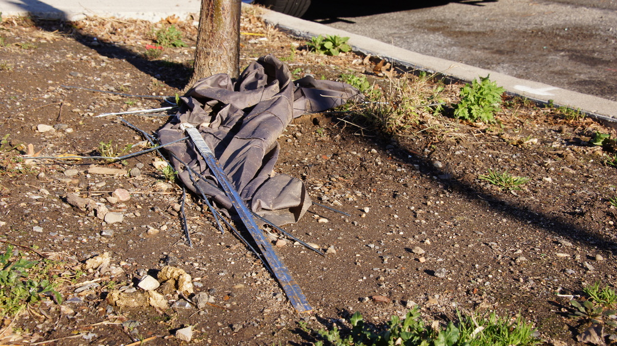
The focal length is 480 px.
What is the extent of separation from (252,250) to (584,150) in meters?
2.80

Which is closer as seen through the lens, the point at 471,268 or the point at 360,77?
the point at 471,268

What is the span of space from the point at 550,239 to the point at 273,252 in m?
1.58

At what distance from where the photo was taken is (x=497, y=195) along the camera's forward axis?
3.23m

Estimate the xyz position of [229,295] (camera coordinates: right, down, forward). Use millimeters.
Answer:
(-363, 567, 2238)

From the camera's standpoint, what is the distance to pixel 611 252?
2662 millimetres

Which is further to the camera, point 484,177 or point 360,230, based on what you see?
point 484,177

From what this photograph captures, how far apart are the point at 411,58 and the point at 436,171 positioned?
241cm

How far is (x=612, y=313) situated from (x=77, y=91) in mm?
4168

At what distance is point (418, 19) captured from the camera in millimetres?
9078

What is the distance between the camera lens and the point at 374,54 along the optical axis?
5.71 m

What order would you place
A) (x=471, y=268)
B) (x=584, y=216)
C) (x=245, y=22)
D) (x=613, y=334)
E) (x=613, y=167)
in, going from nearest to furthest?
(x=613, y=334) < (x=471, y=268) < (x=584, y=216) < (x=613, y=167) < (x=245, y=22)

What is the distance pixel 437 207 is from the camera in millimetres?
3090

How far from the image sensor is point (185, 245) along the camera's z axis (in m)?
2.56

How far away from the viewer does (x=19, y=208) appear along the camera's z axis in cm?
262

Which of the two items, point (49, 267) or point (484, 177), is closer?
point (49, 267)

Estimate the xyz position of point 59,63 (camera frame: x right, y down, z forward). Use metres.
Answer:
(-2.44, -1.07, 4.73)

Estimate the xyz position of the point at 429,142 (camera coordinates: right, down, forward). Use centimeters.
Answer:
(95, -24, 382)

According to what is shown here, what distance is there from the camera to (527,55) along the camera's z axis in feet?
22.1

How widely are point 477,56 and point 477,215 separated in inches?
172

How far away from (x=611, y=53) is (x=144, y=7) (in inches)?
256

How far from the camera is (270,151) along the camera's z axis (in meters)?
3.44

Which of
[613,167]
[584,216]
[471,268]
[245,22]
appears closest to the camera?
[471,268]
